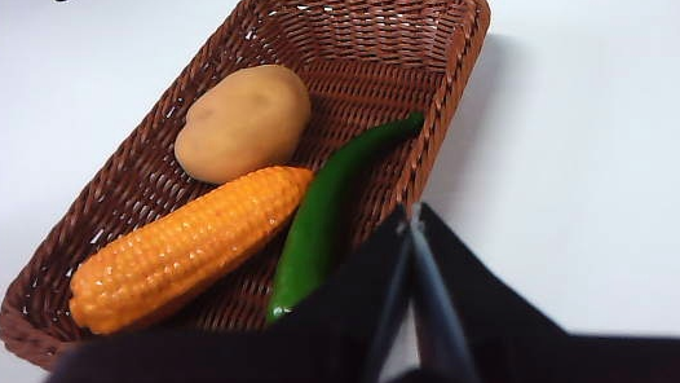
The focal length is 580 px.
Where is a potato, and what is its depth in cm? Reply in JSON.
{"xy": [242, 123], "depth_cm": 34.9}
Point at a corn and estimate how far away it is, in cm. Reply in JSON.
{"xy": [182, 247], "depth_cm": 30.7}
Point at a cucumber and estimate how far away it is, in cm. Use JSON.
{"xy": [329, 208], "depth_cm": 31.7}
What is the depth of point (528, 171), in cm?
36.5
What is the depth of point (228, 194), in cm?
33.0
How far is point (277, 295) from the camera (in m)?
0.27
